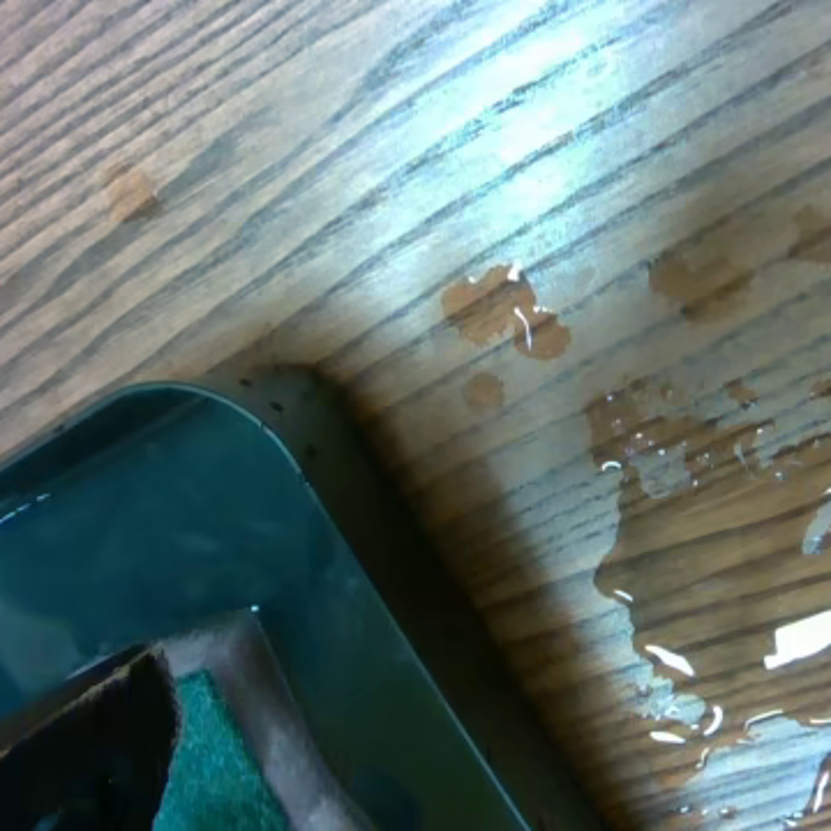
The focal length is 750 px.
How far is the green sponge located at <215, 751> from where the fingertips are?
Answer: 4.4in
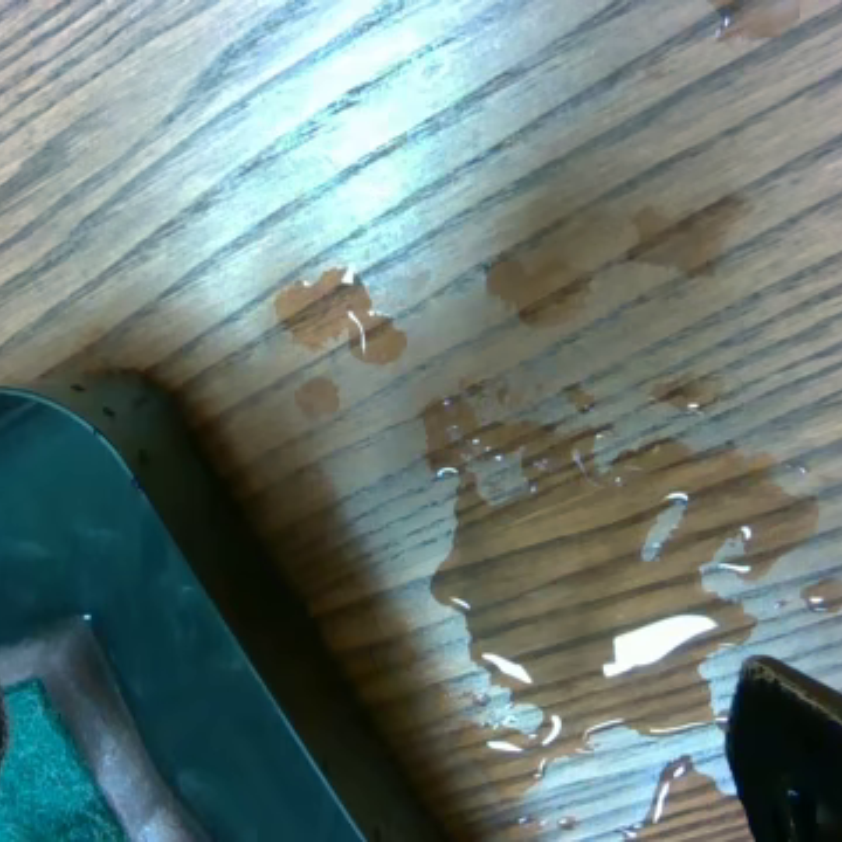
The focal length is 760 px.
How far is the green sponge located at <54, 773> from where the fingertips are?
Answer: 4.5in
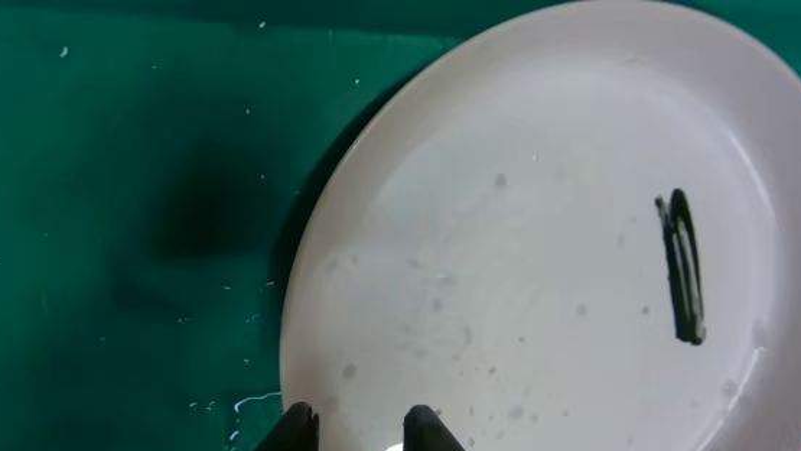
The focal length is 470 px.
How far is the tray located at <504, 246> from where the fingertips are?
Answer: 3.2in
